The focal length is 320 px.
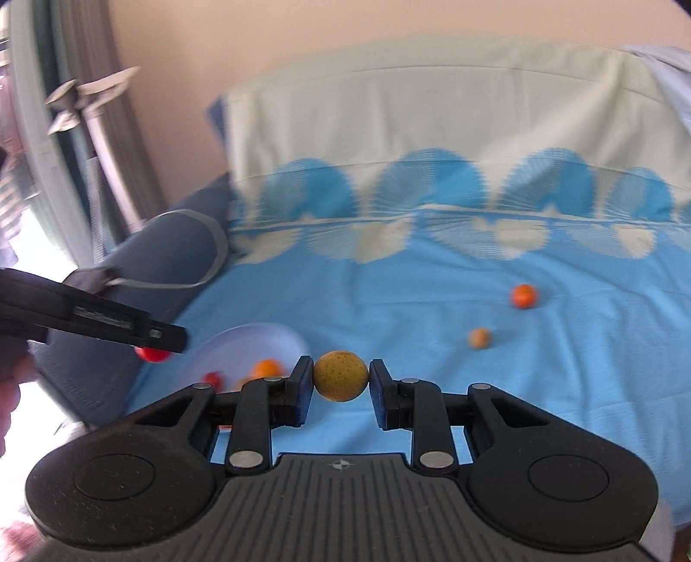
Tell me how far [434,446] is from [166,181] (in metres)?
1.27

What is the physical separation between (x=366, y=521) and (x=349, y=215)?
720 mm

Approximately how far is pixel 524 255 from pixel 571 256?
0.10 metres

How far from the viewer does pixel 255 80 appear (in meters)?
0.66

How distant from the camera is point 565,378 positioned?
31.1 centimetres

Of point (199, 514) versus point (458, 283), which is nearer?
point (199, 514)

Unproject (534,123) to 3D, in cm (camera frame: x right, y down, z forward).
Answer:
(40.8, -35.3, 53.0)

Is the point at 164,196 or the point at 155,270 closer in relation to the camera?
the point at 155,270

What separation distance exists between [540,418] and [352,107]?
706 mm

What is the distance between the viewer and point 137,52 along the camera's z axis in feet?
2.42

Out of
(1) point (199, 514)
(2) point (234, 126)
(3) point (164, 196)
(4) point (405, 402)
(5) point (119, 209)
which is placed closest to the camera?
(1) point (199, 514)

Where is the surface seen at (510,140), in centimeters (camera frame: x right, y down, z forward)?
(35.5, -31.5, 56.3)

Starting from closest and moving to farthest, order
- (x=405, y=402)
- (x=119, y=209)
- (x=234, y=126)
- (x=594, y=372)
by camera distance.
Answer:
(x=405, y=402) → (x=594, y=372) → (x=234, y=126) → (x=119, y=209)

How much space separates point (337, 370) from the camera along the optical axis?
12.4 centimetres

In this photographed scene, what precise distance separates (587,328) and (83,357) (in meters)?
0.73

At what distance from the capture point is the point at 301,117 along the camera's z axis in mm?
662

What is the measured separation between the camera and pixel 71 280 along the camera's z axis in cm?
44.0

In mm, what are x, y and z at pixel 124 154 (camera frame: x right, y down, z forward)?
(-743, -466, 853)

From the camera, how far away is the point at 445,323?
444 mm

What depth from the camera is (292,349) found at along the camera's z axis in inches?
17.31

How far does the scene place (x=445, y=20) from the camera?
536mm

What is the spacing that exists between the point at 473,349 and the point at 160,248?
57.6cm

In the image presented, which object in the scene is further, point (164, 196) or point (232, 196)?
point (164, 196)
